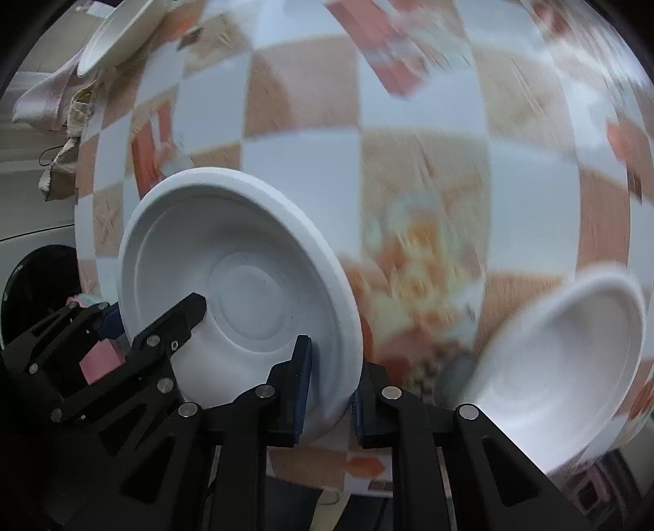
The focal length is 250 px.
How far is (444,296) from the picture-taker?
0.114m

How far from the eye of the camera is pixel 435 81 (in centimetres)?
8.6

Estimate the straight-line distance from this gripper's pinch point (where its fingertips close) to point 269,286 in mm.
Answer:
45

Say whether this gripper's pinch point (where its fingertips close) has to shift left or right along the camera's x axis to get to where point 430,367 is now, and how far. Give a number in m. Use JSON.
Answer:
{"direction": "right", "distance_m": 0.054}

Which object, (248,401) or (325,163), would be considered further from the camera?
(325,163)

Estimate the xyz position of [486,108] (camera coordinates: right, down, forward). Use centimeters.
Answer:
(7.6, -8.2, 8.4)

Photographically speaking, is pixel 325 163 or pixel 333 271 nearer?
pixel 333 271

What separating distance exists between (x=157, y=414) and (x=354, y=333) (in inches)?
2.89

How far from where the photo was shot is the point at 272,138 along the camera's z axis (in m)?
0.113

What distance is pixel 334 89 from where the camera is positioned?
98 millimetres

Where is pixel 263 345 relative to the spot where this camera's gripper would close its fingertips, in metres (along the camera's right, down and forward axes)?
(-0.038, 0.002, 0.005)

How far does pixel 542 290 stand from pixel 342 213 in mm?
115

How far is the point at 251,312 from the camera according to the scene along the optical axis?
0.433ft

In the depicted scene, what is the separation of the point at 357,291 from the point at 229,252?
6.8 cm

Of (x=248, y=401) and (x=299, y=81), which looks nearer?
(x=248, y=401)

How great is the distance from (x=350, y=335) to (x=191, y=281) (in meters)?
0.098

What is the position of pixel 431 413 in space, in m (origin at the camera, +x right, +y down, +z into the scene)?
(0.033, 0.044, 0.068)

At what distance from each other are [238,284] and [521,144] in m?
0.164

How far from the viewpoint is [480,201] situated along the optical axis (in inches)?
3.84

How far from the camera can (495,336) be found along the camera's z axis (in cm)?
11.2

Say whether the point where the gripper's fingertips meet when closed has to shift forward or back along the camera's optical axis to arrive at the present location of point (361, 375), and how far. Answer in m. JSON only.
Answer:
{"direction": "back", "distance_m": 0.039}

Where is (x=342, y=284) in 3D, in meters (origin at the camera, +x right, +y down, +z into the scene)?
(0.004, 0.002, 0.078)

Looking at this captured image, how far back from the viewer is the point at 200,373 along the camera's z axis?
0.131 m

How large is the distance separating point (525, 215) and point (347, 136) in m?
0.094

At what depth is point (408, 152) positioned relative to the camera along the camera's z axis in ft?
0.329
